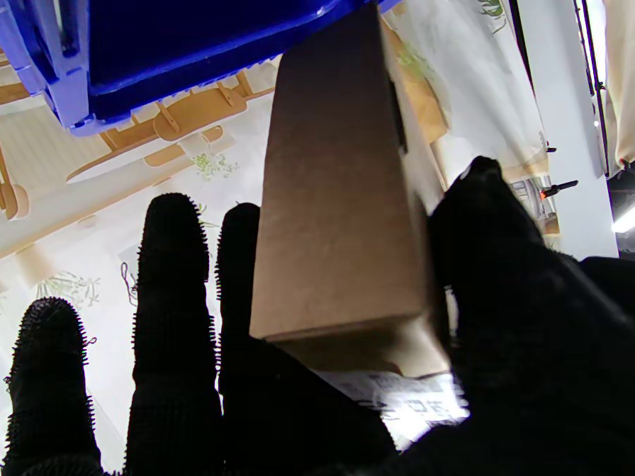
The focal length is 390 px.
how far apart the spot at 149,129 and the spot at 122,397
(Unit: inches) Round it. 16
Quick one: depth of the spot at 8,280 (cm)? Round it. 43
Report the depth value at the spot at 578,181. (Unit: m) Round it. 1.70
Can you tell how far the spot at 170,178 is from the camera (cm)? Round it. 58
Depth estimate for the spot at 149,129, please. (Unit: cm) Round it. 58
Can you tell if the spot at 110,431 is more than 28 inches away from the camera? No
